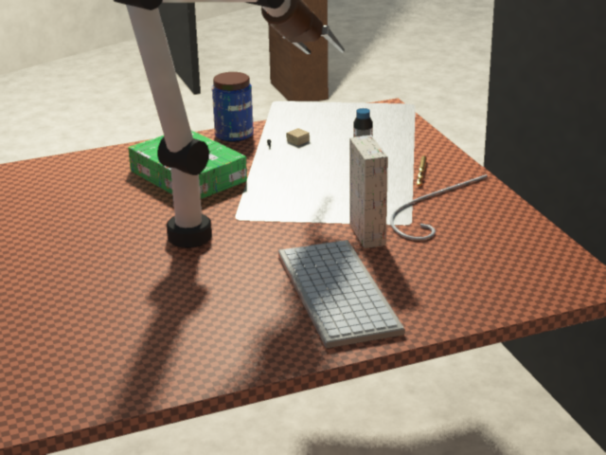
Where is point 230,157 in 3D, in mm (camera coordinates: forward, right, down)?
(2232, -145, -139)

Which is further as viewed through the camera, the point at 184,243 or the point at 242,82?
the point at 242,82

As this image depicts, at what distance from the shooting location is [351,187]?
204.1 centimetres

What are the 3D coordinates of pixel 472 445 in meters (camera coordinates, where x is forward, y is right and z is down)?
(2.571, 0.389, 0.500)

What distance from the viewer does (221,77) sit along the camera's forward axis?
2.407 m

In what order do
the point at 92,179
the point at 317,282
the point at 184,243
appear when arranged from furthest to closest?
the point at 92,179 > the point at 184,243 > the point at 317,282

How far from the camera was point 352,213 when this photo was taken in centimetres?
206.0

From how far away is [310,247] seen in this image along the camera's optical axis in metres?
1.985

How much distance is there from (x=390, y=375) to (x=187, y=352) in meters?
1.158

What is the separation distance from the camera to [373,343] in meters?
1.750

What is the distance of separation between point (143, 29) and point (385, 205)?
523 mm

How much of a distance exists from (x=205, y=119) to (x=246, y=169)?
6.758 ft

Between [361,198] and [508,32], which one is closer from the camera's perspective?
[361,198]

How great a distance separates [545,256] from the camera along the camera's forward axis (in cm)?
197.7

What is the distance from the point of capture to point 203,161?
1974 millimetres

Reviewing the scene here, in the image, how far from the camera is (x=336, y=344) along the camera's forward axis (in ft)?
5.708

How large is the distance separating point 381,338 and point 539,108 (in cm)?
98.0
